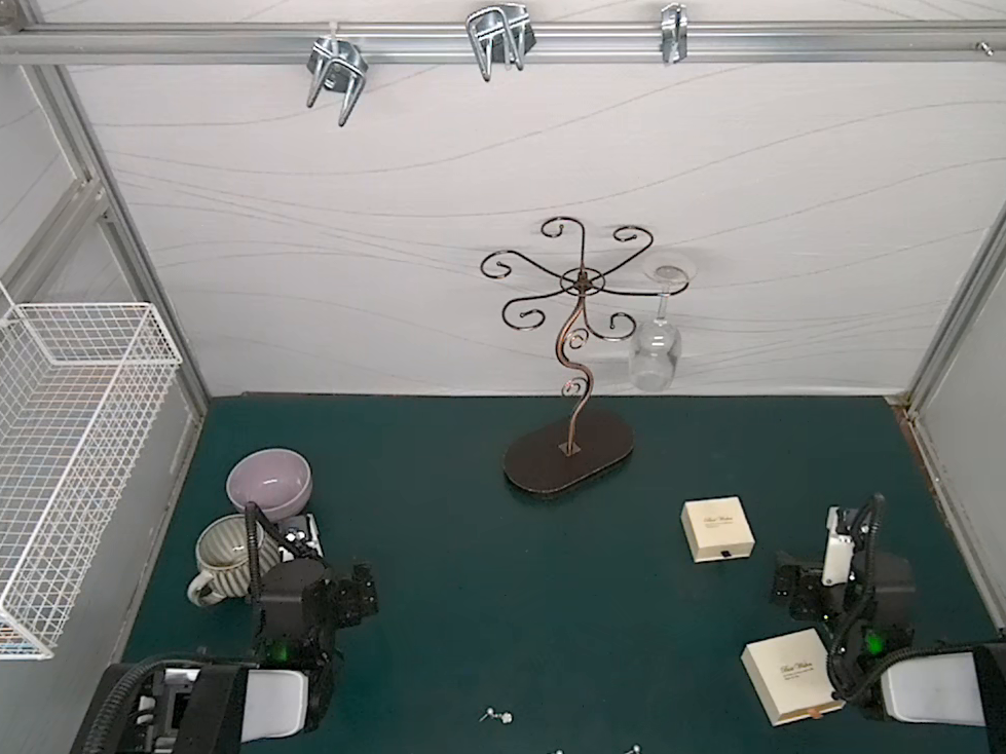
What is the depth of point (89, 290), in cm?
96.5
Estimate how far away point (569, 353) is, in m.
1.01
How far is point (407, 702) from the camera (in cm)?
91.7
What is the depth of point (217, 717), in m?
0.48
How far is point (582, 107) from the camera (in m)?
0.91
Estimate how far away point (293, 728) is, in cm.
67.0
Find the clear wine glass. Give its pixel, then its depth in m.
(659, 345), 0.983 m
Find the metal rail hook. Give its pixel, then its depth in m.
(673, 39), 0.802 m
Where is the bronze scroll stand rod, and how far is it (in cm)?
(588, 390), 107.6 cm
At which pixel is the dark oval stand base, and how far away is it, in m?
(551, 456), 1.143 m
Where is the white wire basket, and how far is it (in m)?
(65, 409), 0.783 m
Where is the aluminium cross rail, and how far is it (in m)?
(555, 40), 0.809 m
